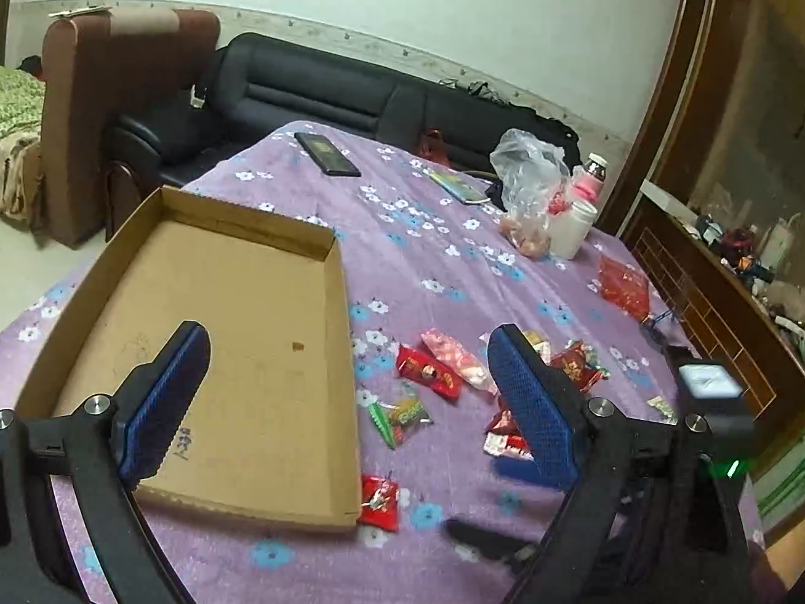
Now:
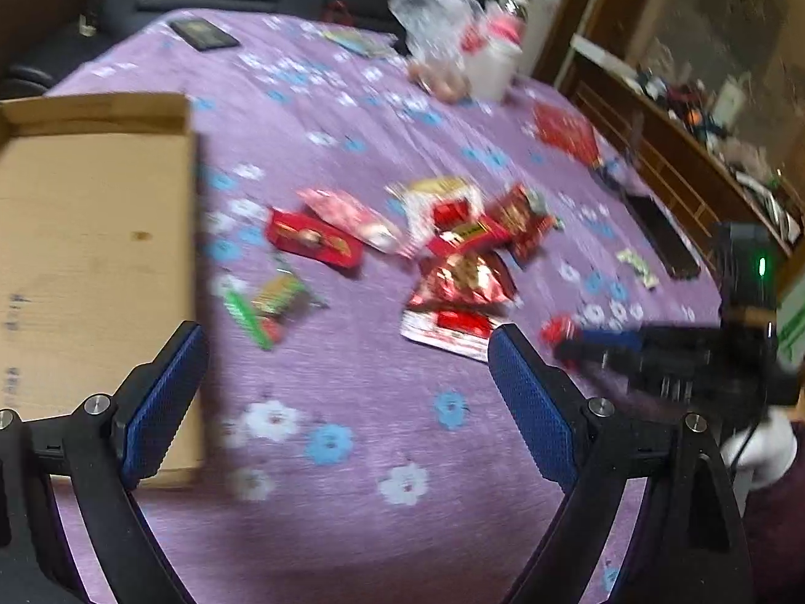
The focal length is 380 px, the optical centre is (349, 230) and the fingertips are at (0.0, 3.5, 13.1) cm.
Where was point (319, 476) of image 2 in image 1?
[418, 536]
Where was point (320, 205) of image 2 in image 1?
[436, 347]
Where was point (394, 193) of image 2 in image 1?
[485, 341]
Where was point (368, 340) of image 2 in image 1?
[459, 450]
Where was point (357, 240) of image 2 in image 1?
[460, 377]
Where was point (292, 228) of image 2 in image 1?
[417, 362]
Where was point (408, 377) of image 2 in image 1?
[483, 478]
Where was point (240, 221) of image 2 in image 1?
[373, 349]
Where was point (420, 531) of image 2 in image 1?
[476, 579]
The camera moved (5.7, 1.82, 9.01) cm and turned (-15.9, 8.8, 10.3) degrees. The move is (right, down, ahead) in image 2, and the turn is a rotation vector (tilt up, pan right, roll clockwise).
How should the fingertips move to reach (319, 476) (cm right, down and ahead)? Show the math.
Same point in image 1: (418, 536)
Lens distortion: too large to triangulate
Estimated depth ≈ 15.1 cm
Right of the camera ≈ -1.4 cm
Down from the camera ≈ 11.6 cm
Offset = (right, down, depth) - fingertips = (-1.4, 11.6, 15.1) - (0.0, 3.5, 13.1) = (-1.4, 8.1, 2.0) cm
Between the fingers? no
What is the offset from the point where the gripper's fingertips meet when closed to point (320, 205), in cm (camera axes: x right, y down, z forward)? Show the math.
Same point in image 1: (436, 347)
Lens distortion: too large to triangulate
Estimated depth ≈ 26.9 cm
Right of the camera = (x - centre x) · depth / focal length = (320 - 349) · 26.9 / 380 = -2.1 cm
Down from the camera = (y - centre y) · depth / focal length = (205 - 230) · 26.9 / 380 = -1.8 cm
Offset = (right, down, depth) - fingertips = (-2.1, -1.8, 26.9) - (0.0, 3.5, 13.1) = (-2.1, -5.3, 13.8) cm
Between the fingers? no
